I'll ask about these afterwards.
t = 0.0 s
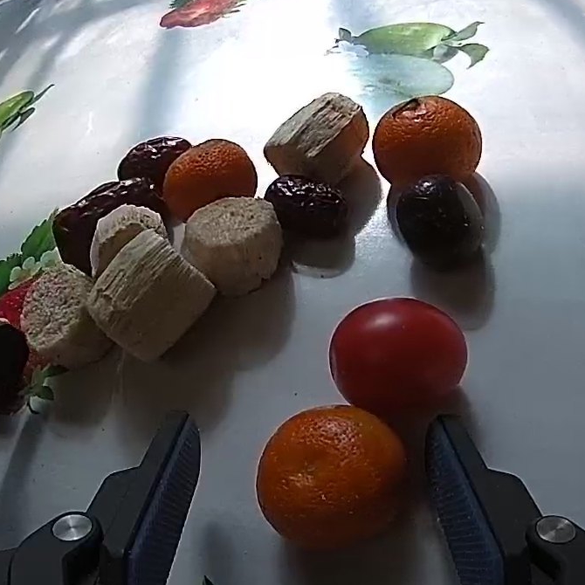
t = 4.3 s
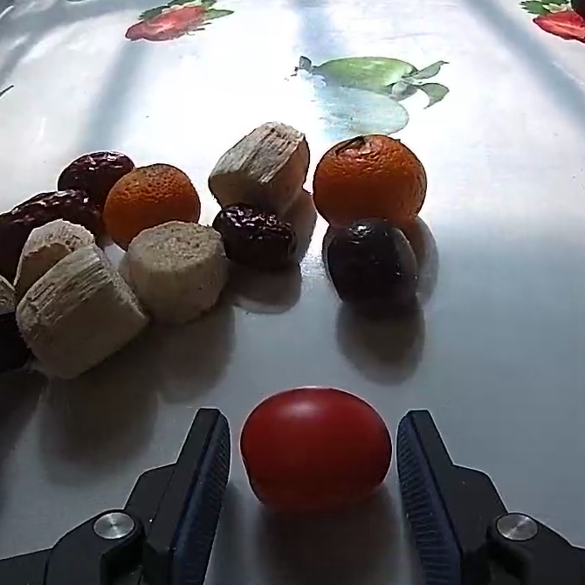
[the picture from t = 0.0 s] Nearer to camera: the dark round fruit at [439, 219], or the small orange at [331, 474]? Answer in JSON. {"value": "small orange"}
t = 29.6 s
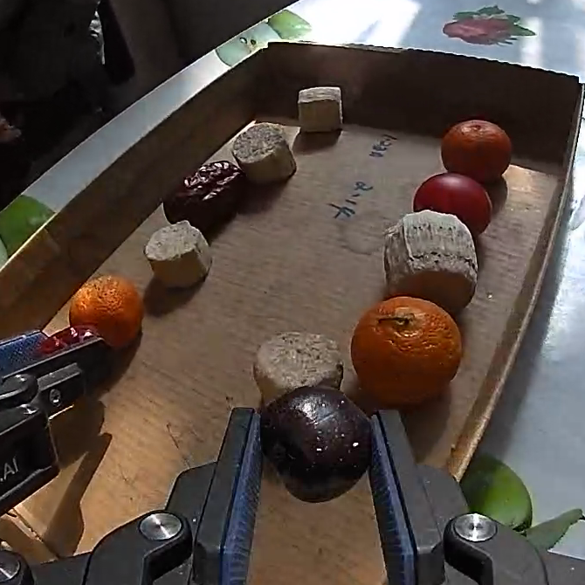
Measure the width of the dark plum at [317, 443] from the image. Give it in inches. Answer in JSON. {"value_in": 0.9}
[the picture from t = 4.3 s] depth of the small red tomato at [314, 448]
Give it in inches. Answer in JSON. {"value_in": 4.1}
